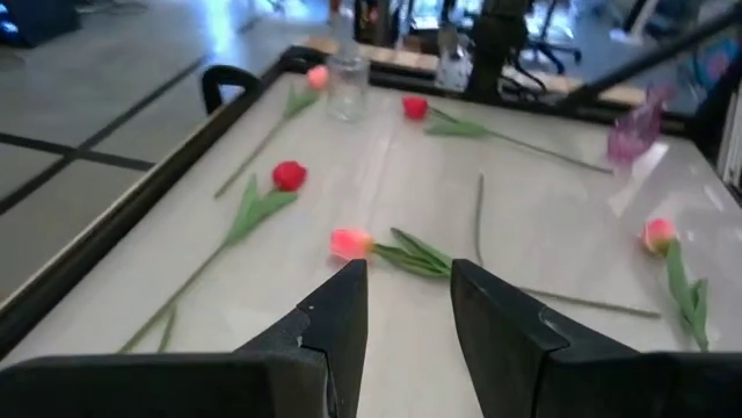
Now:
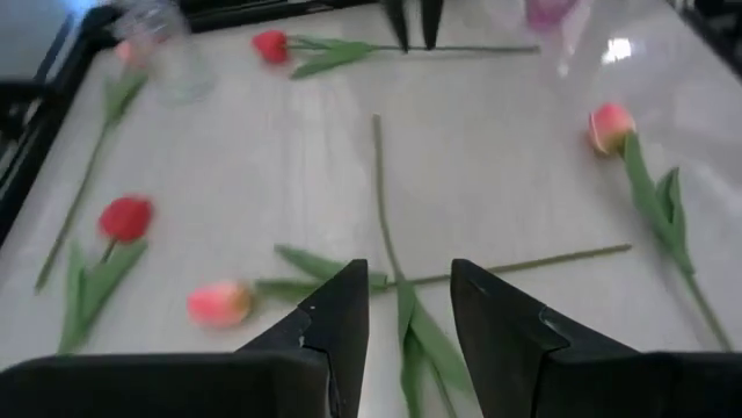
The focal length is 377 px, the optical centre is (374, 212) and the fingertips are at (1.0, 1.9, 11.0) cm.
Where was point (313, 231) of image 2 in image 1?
[421, 228]
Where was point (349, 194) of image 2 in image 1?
[451, 215]
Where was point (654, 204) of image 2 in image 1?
[685, 294]
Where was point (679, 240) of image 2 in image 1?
[701, 323]
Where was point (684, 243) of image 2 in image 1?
[704, 325]
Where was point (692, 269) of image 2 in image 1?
[707, 343]
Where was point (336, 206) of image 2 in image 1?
[441, 219]
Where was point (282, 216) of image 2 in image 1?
[399, 212]
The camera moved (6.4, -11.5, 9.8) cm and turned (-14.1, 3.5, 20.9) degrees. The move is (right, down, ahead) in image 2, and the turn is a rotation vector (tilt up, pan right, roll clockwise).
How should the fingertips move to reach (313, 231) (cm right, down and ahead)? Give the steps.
In image 1: (421, 228)
Lens distortion: small
Corrected for the turn = (421, 228) rotated by (14.1, -3.5, -20.9) degrees = (385, 122)
Shift in y = 122 − 231 = -109 px
Pixels from centre = 122 − 212 = -90 px
Depth = (focal length × move down − pixels from centre × move ahead) / shift = (377 × (-11.5) − (-90) × 9.8) / (-109) = (-4335.5 − (-882)) / (-109) = -3453.5 / (-109) = 31.7 cm
Right of the camera = (x − centre x) × depth / focal length = (313 − 374) × 31.7 / 377 = -5.1 cm
Down from the camera = (y − centre y) × depth / focal length = (231 − 212) × 31.7 / 377 = 1.6 cm
Offset = (right, down, depth) − fingertips = (-5.1, 1.6, 31.7) − (1.0, 1.9, 11.0) = (-6.1, -0.3, 20.7) cm
Would the fingertips close on that exact spot? no
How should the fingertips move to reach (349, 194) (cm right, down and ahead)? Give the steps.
In image 1: (451, 215)
Lens distortion: small
Corrected for the turn = (451, 215) rotated by (14.1, -3.5, -20.9) degrees = (409, 98)
Shift in y = 98 − 194 = -96 px
Pixels from centre = 98 − 212 = -114 px
Depth = (focal length × move down − pixels from centre × move ahead) / shift = (377 × (-11.5) − (-114) × 9.8) / (-96) = (-4335.5 − (-1117.2)) / (-96) = -3218.3 / (-96) = 33.5 cm
Right of the camera = (x − centre x) × depth / focal length = (349 − 374) × 33.5 / 377 = -2.2 cm
Down from the camera = (y − centre y) × depth / focal length = (194 − 212) × 33.5 / 377 = -1.6 cm
Offset = (right, down, depth) − fingertips = (-2.2, -1.6, 33.5) − (1.0, 1.9, 11.0) = (-3.2, -3.5, 22.5) cm
Would the fingertips close on that exact spot? no
